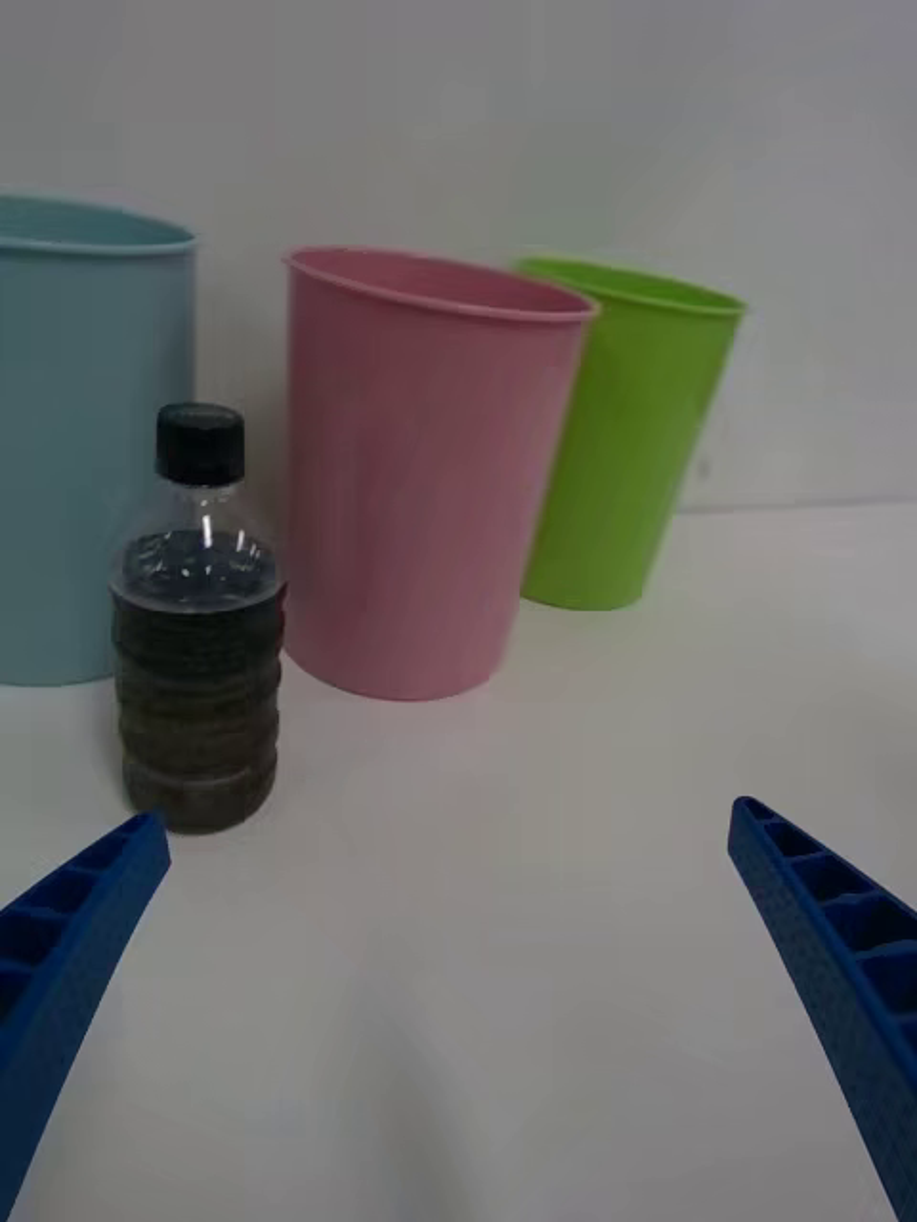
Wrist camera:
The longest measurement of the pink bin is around 26.9 cm.
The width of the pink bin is 13.9 cm.
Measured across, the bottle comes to 6.5 cm.
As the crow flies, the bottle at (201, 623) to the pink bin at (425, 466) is 13.6 cm.
